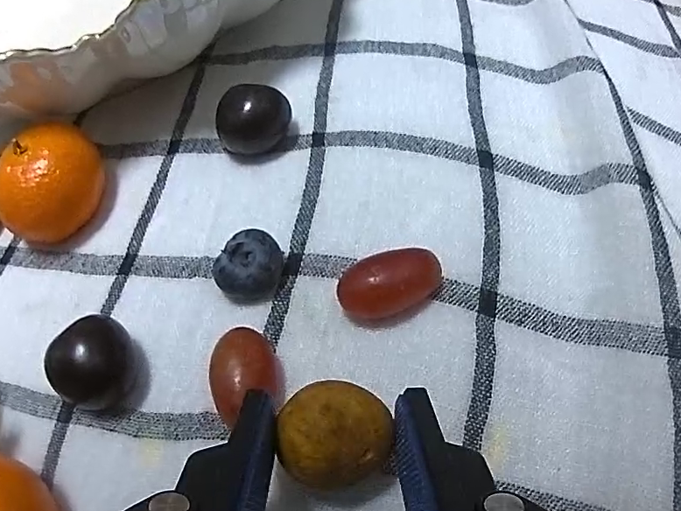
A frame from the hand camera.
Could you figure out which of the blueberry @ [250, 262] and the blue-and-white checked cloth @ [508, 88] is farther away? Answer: The blue-and-white checked cloth
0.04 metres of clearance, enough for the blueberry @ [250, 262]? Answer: Yes
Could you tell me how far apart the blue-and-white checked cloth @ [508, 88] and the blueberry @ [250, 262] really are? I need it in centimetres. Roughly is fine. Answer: About 12 centimetres
